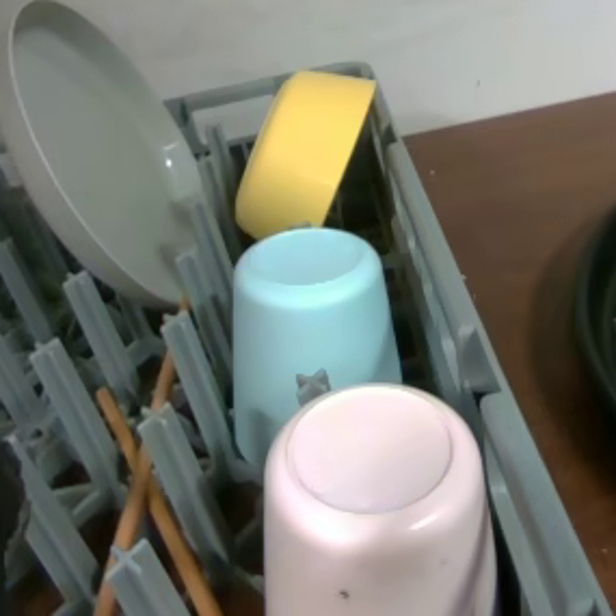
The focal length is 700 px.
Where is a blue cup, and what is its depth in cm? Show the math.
Position in the image: (312, 312)
Opposite edges: (234, 354), (393, 334)
Span in the image = sqrt((393 - 234)^2 + (354 - 334)^2) = 160 px
Actual span: about 6.1 cm
Depth = focal length * actual span / span in the image = 700 * 6.1 / 160 = 26.7 cm
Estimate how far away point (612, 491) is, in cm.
27.9
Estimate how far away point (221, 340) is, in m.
0.356
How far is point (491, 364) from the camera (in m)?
0.207
